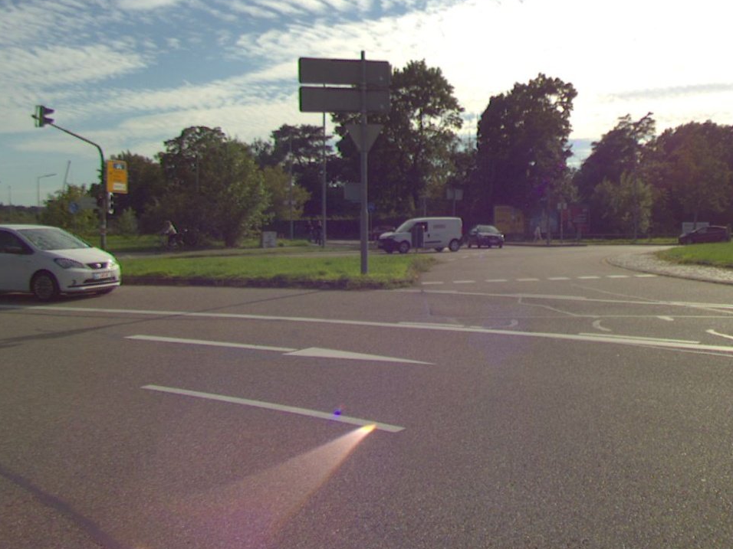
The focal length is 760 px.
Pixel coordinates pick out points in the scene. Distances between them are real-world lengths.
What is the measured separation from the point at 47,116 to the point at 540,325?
89.3ft

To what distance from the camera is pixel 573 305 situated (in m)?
12.4

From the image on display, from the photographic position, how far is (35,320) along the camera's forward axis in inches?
539

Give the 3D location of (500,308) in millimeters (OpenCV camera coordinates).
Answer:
(2193, 543, 12390)

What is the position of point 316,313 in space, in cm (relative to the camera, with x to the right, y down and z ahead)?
(-77, 61, 1291)

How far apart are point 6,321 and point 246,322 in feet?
14.0

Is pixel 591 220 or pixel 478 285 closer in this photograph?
pixel 478 285

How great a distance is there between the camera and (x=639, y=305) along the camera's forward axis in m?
12.1

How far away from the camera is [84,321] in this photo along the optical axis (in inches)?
524

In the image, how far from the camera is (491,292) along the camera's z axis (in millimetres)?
15213

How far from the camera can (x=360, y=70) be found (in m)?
17.2

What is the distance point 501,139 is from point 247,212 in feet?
107

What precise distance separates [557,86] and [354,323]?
6317cm

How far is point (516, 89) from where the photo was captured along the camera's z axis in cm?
7562

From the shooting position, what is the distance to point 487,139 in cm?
7472

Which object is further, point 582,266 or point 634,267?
point 582,266

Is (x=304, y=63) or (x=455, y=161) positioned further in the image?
(x=455, y=161)

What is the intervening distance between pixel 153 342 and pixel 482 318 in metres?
4.43

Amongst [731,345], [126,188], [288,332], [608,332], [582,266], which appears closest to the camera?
[731,345]

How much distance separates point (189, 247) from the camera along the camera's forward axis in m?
49.4

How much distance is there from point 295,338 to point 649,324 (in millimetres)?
4669

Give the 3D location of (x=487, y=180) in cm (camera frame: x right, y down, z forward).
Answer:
(1130, -857, 7065)

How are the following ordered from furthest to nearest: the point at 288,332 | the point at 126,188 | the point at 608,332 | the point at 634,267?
1. the point at 126,188
2. the point at 634,267
3. the point at 288,332
4. the point at 608,332
